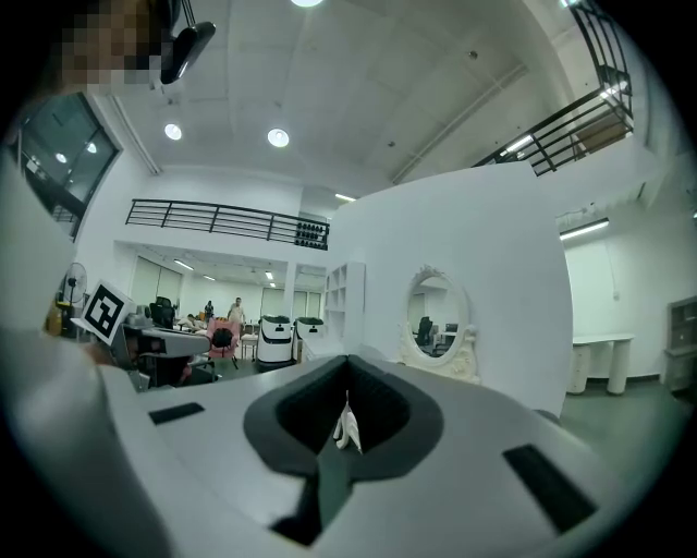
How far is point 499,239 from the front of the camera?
70.3 cm

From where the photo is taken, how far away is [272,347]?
8.789 feet

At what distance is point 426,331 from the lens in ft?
3.633

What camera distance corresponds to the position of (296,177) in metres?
4.229

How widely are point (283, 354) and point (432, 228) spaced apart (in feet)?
9.959

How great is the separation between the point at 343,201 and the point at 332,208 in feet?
1.505

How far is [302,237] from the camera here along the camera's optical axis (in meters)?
4.033

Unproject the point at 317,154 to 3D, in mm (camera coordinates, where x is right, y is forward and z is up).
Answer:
(-904, 4178, 3666)

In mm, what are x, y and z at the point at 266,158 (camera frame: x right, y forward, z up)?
(-2284, 3727, 3326)

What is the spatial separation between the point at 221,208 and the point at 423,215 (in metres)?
4.465

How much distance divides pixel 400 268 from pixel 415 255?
210mm

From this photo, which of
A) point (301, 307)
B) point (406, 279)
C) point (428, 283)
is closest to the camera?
point (428, 283)

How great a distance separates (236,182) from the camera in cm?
364.6

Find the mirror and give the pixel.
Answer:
[436, 316]

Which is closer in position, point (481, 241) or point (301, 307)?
point (481, 241)

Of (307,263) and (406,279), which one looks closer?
(406,279)

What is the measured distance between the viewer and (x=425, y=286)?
1.175 m

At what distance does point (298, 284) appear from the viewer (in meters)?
5.394
